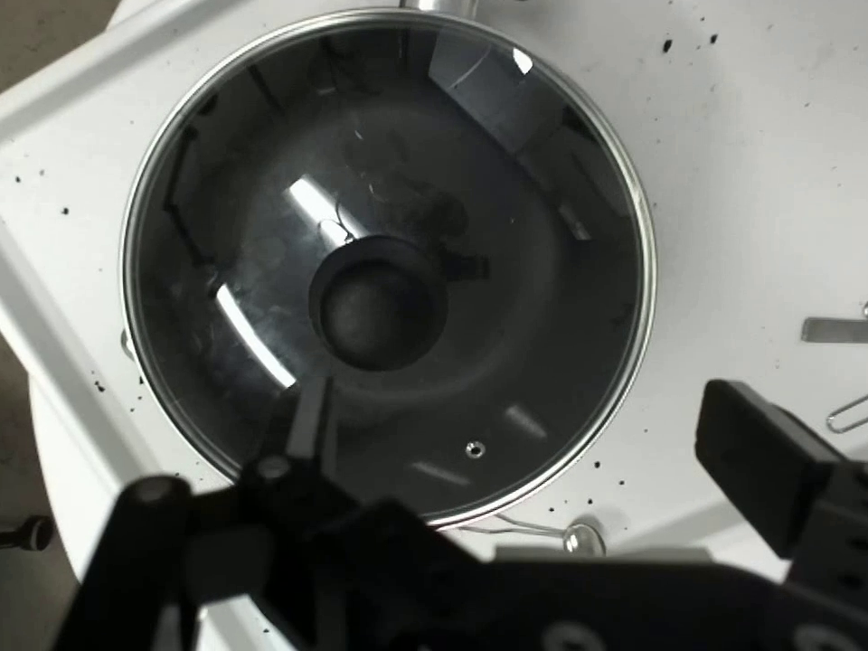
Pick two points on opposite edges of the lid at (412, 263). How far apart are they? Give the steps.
Actual size ≈ 24.7 cm
Edge pixels: (133, 198), (648, 319)
Size in the image = √((648 − 133)² + (319 − 198)²) = 529 px
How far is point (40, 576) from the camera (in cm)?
144.2
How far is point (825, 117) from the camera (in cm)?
38.2
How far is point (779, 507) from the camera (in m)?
0.130
